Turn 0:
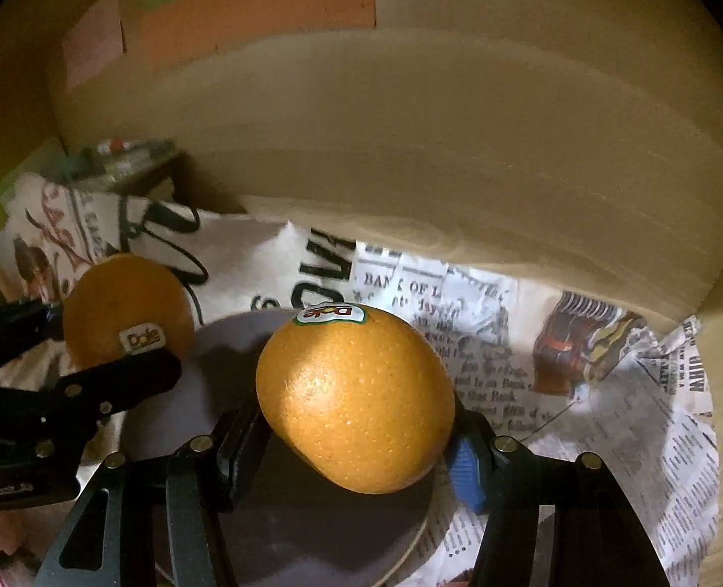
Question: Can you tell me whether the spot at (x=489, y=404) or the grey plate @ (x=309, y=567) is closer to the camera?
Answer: the grey plate @ (x=309, y=567)

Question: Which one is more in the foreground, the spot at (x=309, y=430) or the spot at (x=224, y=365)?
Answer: the spot at (x=309, y=430)

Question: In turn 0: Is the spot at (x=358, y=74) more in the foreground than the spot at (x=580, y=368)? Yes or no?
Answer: yes

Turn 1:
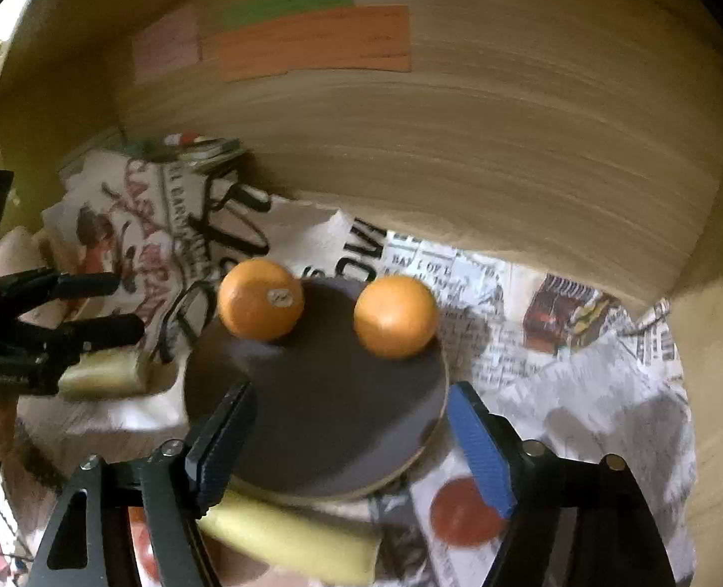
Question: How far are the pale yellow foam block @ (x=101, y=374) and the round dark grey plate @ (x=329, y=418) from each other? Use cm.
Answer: 20.1 cm

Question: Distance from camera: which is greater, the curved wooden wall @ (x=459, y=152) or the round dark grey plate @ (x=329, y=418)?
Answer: the curved wooden wall

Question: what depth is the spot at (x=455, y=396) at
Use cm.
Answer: 10.7 cm

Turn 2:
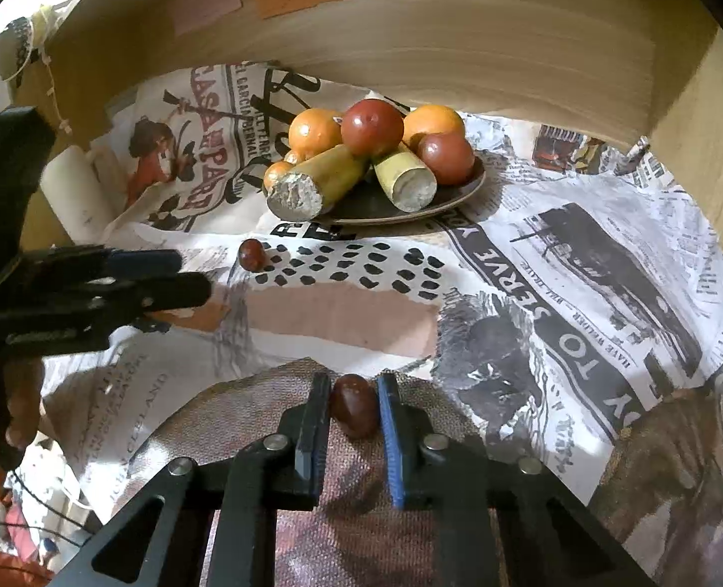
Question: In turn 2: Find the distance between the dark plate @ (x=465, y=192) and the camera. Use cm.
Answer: 21.5 cm

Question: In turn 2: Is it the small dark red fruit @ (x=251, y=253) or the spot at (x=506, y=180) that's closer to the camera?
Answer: the small dark red fruit @ (x=251, y=253)

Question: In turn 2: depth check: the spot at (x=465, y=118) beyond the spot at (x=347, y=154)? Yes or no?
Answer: yes

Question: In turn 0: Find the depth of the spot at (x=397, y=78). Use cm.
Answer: 15.3 cm

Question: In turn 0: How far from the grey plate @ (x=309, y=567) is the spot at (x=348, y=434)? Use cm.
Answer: 10.9 cm

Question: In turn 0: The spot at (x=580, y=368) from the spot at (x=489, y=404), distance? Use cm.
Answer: 9.3 cm

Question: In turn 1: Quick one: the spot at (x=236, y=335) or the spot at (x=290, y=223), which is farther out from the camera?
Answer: the spot at (x=290, y=223)

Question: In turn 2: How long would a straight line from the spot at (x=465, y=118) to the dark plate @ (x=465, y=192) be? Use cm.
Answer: 19.1 cm

